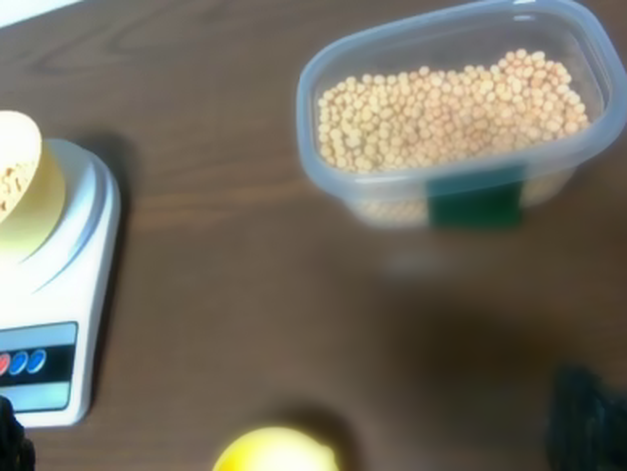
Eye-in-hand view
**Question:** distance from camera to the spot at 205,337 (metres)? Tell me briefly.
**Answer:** 0.317 m from the camera.

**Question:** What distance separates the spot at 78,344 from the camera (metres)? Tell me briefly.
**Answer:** That's 0.313 m.

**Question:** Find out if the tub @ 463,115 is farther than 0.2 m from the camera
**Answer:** yes

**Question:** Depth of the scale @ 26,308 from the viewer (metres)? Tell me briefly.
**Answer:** 0.332 m or so.

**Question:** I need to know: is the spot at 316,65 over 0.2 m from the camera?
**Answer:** yes

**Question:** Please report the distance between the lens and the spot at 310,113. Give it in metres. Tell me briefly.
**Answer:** Roughly 0.295 m.

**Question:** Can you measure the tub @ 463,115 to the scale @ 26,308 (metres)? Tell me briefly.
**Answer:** Best guess: 0.300 m.

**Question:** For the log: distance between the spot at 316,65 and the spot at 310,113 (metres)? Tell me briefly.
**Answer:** Close to 0.036 m.

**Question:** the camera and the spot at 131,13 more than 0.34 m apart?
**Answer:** yes

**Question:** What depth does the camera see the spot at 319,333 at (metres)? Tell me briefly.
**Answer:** The camera is 0.303 m from the spot at 319,333.

